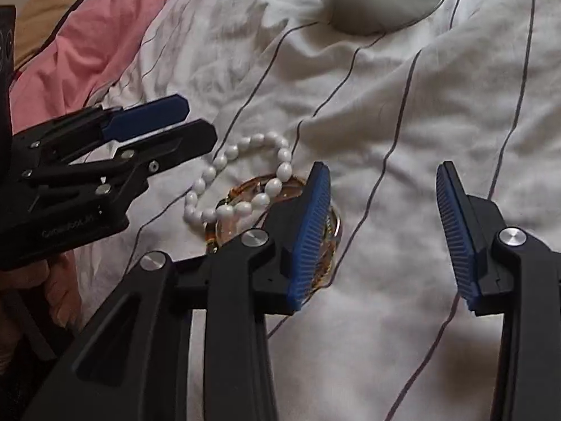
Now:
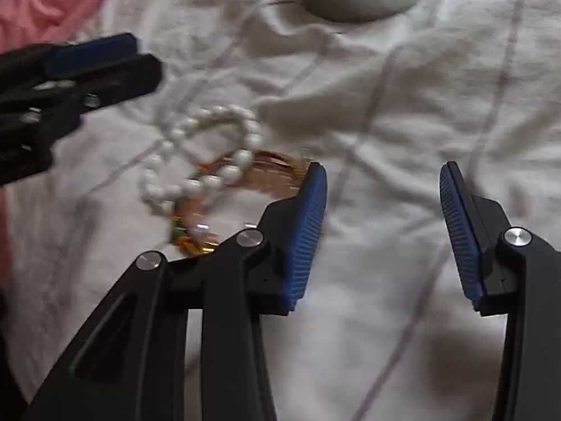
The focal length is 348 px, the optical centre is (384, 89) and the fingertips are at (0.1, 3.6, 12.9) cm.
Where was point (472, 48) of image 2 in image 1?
[490, 44]
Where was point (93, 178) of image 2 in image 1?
[149, 212]
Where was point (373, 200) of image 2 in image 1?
[406, 205]
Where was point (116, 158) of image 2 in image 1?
[168, 191]
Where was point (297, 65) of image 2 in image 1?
[327, 83]
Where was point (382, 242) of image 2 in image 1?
[416, 245]
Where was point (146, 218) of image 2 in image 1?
[195, 242]
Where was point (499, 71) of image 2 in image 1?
[521, 63]
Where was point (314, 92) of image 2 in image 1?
[343, 108]
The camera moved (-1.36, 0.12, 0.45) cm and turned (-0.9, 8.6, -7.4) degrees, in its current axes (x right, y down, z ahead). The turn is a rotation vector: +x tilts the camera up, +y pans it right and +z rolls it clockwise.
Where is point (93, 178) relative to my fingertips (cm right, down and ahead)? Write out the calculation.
In image 1: (149, 212)
Lens distortion: too large to triangulate
Depth by eye ≈ 13.1 cm
Right of the camera ≈ -15.4 cm
Down from the camera ≈ 4.7 cm
From the fingertips = (right, down, depth) - fingertips = (-15.4, 4.7, 13.1) - (0.1, 3.6, 12.9) = (-15.5, 1.1, 0.2) cm
Between the fingers? no
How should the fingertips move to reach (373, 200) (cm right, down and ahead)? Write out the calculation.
In image 1: (406, 205)
Lens distortion: small
Without the rotation = (406, 205) rotated by (0.9, -8.6, 7.4) degrees = (339, 198)
Shift in x = 339 - 373 = -34 px
Pixels from centre = 339 - 384 = -45 px
Depth = (focal length * move right - pixels from centre * move ahead) / shift = (348 * (-1.36) - (-45) * 0.45) / (-34) = (-473.28 - (-20.25)) / (-34) = -453.03 / (-34) = 13.3 cm
Right of the camera ≈ -0.4 cm
Down from the camera ≈ 4.4 cm
From the fingertips = (right, down, depth) - fingertips = (-0.4, 4.4, 13.3) - (0.1, 3.6, 12.9) = (-0.5, 0.8, 0.4) cm
Between the fingers? yes
